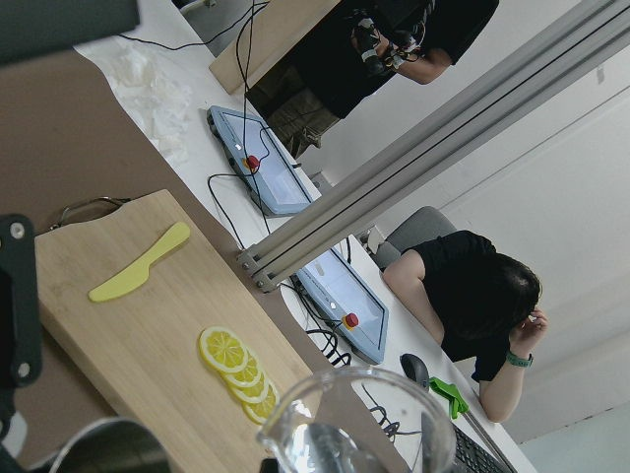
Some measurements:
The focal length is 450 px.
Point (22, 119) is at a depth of 486 mm.
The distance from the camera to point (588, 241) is 2372 mm.
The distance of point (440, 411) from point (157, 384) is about 281 mm.
